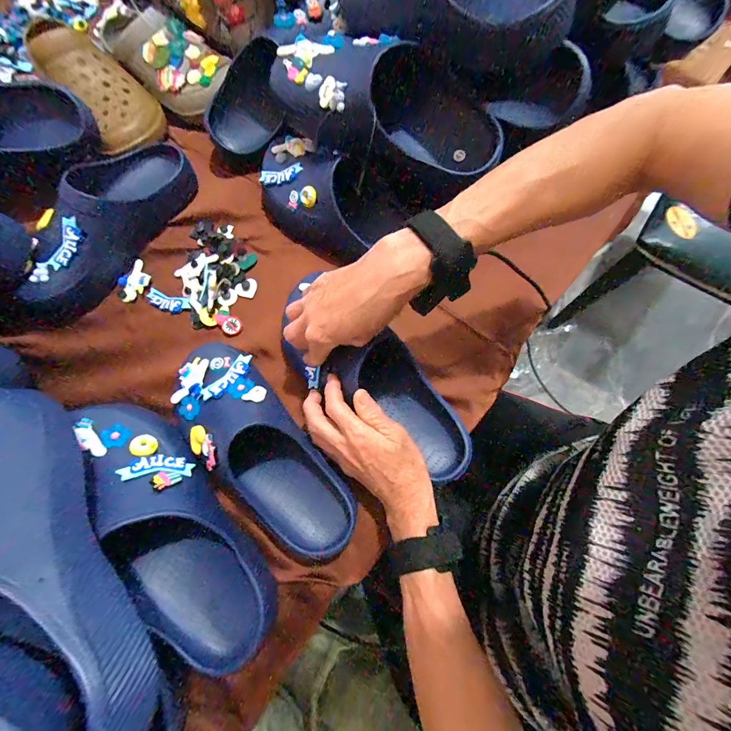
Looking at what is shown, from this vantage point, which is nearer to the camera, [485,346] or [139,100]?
[485,346]

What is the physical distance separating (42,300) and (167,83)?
36.1cm

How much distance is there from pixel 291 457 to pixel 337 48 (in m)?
0.451

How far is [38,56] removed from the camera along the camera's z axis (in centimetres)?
47.3

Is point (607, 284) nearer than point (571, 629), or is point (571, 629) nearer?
point (571, 629)

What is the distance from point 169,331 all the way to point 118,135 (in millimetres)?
290

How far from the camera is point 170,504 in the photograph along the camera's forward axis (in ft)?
1.033

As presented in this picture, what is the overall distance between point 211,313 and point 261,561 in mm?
297

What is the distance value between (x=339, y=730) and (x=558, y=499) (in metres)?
0.755

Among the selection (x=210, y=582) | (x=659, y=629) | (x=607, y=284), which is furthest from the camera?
(x=607, y=284)

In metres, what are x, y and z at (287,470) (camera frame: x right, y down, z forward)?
(-0.085, 0.114, 0.376)

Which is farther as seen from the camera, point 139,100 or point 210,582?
point 139,100

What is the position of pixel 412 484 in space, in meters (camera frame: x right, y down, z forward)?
(0.044, 0.111, 0.321)

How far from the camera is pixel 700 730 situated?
13.6cm

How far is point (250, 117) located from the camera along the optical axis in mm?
478

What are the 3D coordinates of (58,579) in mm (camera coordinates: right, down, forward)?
(-205, 143, 231)

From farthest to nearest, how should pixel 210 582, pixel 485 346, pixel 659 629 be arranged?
pixel 485 346 > pixel 210 582 > pixel 659 629

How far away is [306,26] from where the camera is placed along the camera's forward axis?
44.3 cm

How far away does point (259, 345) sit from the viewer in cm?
44.3

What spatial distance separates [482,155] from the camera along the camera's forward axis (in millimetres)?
390

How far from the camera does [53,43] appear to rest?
472mm

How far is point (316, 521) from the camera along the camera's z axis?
14.02 inches

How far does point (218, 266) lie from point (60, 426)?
253 mm
